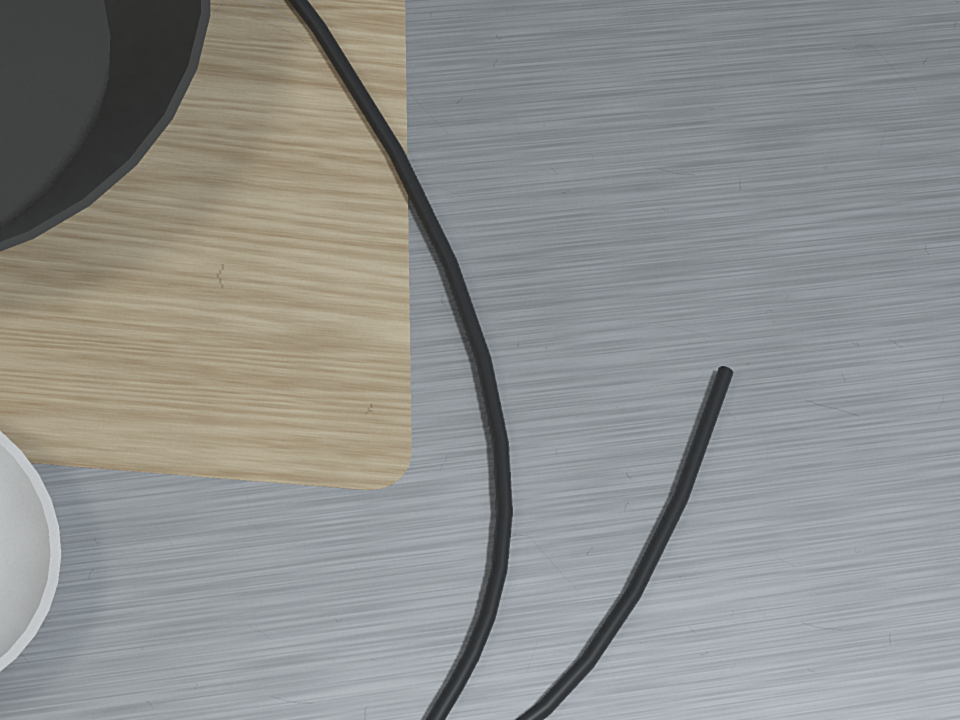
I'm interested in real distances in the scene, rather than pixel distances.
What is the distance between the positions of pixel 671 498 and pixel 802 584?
4.8cm

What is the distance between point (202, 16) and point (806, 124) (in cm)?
21.5

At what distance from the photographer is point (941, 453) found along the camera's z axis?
3.521ft

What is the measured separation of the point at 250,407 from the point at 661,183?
0.546 ft

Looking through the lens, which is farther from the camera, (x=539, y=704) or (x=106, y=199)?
(x=106, y=199)

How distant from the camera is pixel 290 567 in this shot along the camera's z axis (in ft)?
3.29

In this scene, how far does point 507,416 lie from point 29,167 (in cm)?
16.8

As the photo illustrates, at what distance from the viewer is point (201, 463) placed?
1016mm

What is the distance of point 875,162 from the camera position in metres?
1.13

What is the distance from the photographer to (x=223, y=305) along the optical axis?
1046mm

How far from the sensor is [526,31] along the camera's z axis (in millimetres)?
1126

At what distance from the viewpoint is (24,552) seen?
974mm

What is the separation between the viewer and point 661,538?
102.9 cm

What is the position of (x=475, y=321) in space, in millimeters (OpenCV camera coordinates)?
(-1, -12, 1056)

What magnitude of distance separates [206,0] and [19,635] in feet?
0.71

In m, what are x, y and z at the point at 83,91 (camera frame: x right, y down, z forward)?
(-0.126, -0.085, 1.071)

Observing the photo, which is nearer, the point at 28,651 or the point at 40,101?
the point at 28,651

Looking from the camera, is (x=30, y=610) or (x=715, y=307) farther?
(x=715, y=307)

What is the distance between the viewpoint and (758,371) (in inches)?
42.32

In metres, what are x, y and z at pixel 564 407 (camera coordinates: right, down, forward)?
(0.026, 0.015, 1.053)

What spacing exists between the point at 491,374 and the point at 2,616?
0.18 meters
